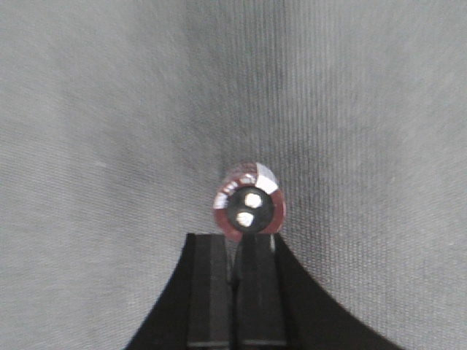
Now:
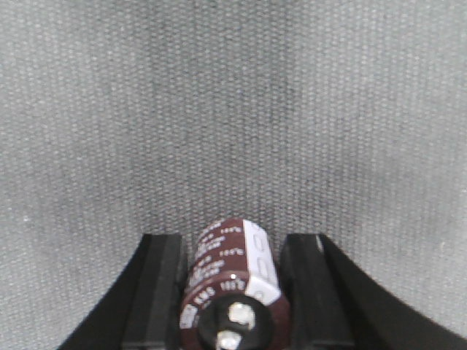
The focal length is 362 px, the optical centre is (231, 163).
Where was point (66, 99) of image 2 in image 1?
[131, 81]
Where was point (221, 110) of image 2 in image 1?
[233, 86]
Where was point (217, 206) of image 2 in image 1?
[230, 153]
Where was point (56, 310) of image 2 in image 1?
[118, 231]
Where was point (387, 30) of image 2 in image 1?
[342, 30]
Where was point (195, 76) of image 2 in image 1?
[215, 64]
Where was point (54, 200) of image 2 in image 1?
[120, 150]
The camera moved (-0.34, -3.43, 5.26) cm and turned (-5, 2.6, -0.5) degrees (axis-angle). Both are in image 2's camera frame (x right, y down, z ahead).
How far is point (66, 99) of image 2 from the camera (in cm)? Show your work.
Match in image 1: (131, 81)
Lens distortion: small
Without the rotation = (131, 81) rotated by (5, -2.6, 0.5) degrees = (111, 45)
Parallax in y = 45 - 99 = -54 px
Pixels from centre = 45 - 163 = -118 px
Depth = (focal length * move down - pixels from centre * move ahead) / parallax = (362 * (-3.43) - (-118) * 5.26) / (-54) = (-1241.66 - (-620.68)) / (-54) = -620.98 / (-54) = 11.5 cm
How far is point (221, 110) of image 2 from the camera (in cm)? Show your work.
Match in image 1: (233, 86)
Lens distortion: small
Without the rotation = (233, 86) rotated by (5, -2.6, 0.5) degrees = (217, 52)
Parallax in y = 52 - 110 = -58 px
Pixels from centre = 52 - 163 = -111 px
Depth = (focal length * move down - pixels from centre * move ahead) / parallax = (362 * (-3.43) - (-111) * 5.26) / (-58) = (-1241.66 - (-583.86)) / (-58) = -657.8 / (-58) = 11.3 cm
